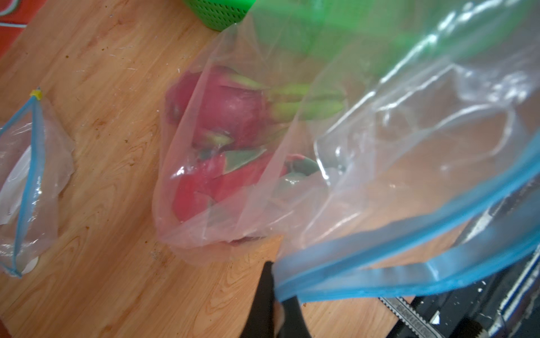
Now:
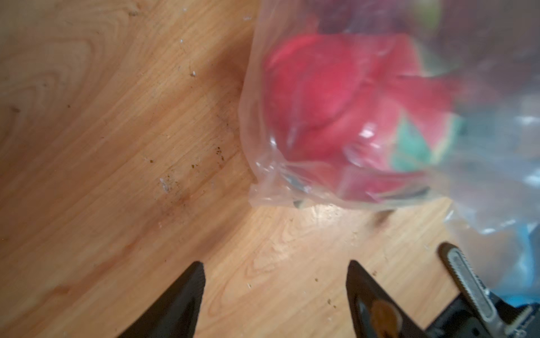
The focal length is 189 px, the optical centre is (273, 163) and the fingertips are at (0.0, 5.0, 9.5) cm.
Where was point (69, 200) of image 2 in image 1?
[110, 271]
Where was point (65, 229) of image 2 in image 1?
[108, 289]
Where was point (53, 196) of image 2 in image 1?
[103, 270]
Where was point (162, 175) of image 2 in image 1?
[152, 249]
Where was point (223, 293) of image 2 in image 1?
[194, 326]
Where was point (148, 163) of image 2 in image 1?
[144, 243]
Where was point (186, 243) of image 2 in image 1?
[168, 291]
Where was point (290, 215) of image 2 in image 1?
[229, 264]
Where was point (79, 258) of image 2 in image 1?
[115, 306]
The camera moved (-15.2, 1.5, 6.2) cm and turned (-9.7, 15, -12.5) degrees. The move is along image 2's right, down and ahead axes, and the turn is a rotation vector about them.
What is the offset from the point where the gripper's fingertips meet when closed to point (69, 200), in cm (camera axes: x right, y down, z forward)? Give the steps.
In image 1: (110, 271)
Lens distortion: small
With the camera's turn undone = (110, 271) rotated by (9.7, -15, 12.5) degrees = (-9, 209)
Parallax in x = -9 - 69 = -78 px
Pixels from centre = -9 - 273 = -282 px
Depth = (focal length × move right - pixels from centre × move ahead) / parallax = (189 × (-15.2) - (-282) × 6.2) / (-78) = (-2872.8 - (-1748.4)) / (-78) = -1124.4 / (-78) = 14.4 cm
Right of the camera ≈ -15.5 cm
Down from the camera ≈ 2.6 cm
From the fingertips = (right, down, depth) - fingertips = (-15.5, 2.6, 14.4) - (0.0, 5.0, 9.5) = (-15.5, -2.4, 4.9) cm
Is that point where the fingertips would close? no
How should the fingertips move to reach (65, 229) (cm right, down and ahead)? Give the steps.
In image 1: (108, 289)
Lens distortion: small
With the camera's turn undone = (108, 289) rotated by (9.7, -15, 12.5) degrees = (-13, 229)
Parallax in x = -13 - 65 = -78 px
Pixels from centre = -13 - 273 = -286 px
Depth = (focal length × move right - pixels from centre × move ahead) / parallax = (189 × (-15.2) - (-286) × 6.2) / (-78) = (-2872.8 - (-1773.2)) / (-78) = -1099.6 / (-78) = 14.1 cm
Right of the camera ≈ -15.6 cm
Down from the camera ≈ 4.7 cm
From the fingertips = (right, down, depth) - fingertips = (-15.6, 4.7, 14.1) - (0.0, 5.0, 9.5) = (-15.6, -0.3, 4.6) cm
Is that point where the fingertips would close? no
